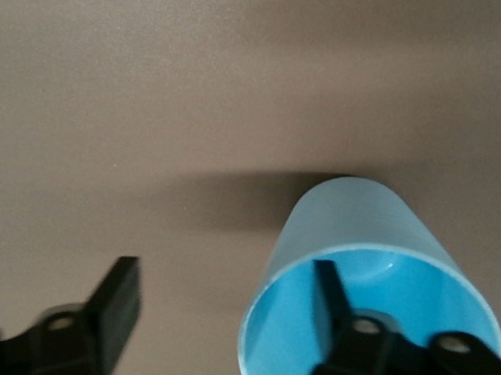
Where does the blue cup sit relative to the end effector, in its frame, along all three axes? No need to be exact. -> 4 centimetres right, 3 centimetres up, 2 centimetres back
